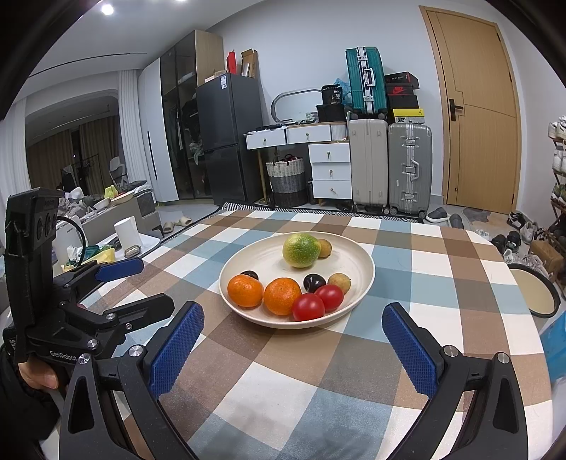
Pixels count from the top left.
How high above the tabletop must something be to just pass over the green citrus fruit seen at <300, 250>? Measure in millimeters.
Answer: 52 mm.
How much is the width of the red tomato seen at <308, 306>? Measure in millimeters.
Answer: 31 mm.
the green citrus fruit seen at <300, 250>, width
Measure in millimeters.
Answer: 48 mm.
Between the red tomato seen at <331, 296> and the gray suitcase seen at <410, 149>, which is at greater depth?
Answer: The gray suitcase.
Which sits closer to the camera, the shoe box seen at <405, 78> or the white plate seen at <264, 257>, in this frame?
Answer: The white plate.
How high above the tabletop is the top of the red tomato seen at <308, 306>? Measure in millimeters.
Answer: 37 mm.
